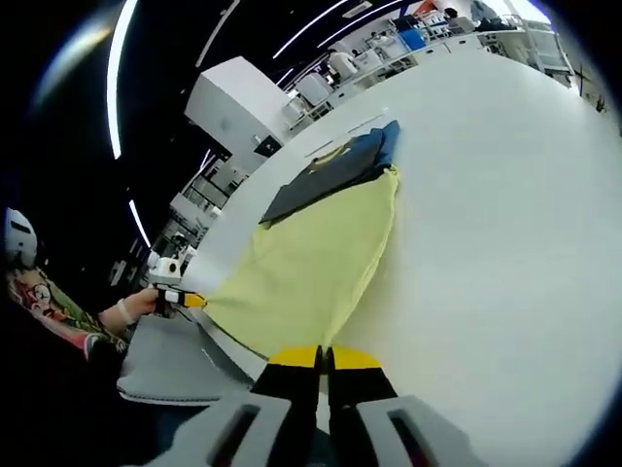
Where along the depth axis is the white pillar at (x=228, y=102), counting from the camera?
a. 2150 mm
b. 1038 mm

a

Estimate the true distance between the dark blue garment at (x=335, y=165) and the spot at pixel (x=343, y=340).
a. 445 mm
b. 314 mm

b

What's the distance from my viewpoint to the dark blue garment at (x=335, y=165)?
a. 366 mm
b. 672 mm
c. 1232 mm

a

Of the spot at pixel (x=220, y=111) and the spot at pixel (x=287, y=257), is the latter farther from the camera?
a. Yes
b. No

b

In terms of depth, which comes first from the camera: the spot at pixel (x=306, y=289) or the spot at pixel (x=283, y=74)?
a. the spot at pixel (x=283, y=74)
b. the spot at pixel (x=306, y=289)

b

